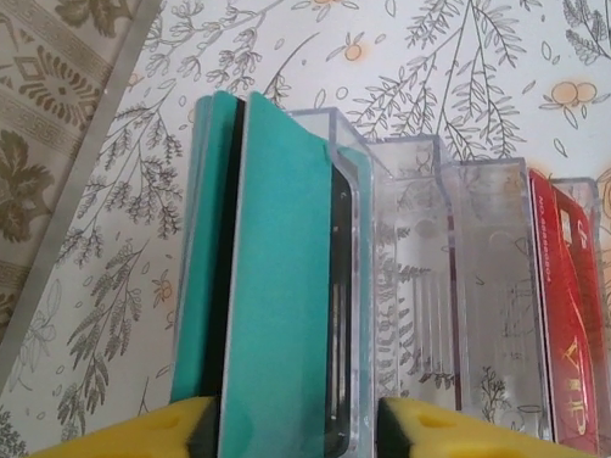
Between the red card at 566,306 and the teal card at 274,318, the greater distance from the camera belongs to the red card.
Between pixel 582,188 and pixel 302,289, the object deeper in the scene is pixel 582,188.
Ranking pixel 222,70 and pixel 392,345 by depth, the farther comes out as pixel 222,70.
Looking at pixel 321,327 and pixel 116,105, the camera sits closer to pixel 321,327.
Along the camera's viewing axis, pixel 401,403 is 3 in out.
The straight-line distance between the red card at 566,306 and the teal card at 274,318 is 4 in.
